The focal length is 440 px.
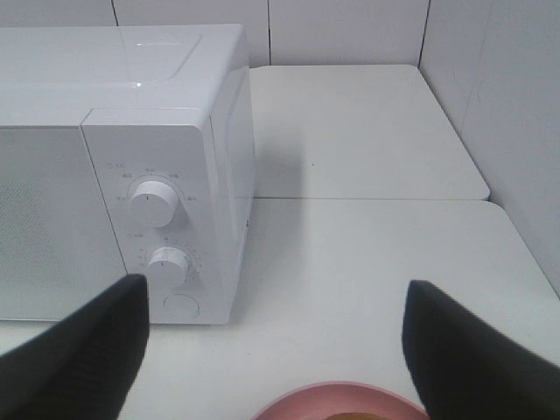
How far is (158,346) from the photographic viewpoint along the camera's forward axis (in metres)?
0.461

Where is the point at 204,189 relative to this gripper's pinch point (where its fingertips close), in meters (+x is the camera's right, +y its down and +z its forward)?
(-0.064, -0.035, 0.245)

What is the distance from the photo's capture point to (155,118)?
1.110ft

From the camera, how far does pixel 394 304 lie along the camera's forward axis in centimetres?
49.5

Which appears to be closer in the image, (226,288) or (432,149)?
(226,288)

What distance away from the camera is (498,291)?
50.6 cm

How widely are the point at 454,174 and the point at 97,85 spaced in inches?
21.04

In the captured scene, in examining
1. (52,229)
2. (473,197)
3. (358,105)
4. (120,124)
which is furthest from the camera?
(358,105)

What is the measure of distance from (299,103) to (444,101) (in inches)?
11.26

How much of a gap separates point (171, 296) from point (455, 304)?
377 millimetres

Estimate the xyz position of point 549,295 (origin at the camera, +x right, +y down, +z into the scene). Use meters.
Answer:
(0.305, 0.114, 0.499)

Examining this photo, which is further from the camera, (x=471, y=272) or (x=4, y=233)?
(x=471, y=272)

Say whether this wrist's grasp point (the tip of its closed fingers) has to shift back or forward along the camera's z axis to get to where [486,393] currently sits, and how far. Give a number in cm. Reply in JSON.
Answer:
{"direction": "back", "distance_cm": 3.8}

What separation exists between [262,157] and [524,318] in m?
0.451

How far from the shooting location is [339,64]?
41.13 inches

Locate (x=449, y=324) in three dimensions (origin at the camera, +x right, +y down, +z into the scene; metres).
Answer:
(0.037, 0.028, 0.097)

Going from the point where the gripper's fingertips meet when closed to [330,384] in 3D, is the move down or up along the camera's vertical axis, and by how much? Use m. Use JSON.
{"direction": "down", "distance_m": 0.133}

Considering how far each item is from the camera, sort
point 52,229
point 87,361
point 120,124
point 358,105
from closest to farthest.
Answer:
point 87,361 < point 120,124 < point 52,229 < point 358,105

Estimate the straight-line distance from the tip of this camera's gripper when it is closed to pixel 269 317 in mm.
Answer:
381

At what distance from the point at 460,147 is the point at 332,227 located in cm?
31.2

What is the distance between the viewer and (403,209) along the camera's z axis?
0.629 metres

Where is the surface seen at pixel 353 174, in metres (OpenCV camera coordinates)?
(0.118, -0.032, 0.703)

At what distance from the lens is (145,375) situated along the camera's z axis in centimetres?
43.5

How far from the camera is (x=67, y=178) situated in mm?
369

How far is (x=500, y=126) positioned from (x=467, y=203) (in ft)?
0.385

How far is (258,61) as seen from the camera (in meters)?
1.022

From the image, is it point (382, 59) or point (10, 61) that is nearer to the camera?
point (10, 61)
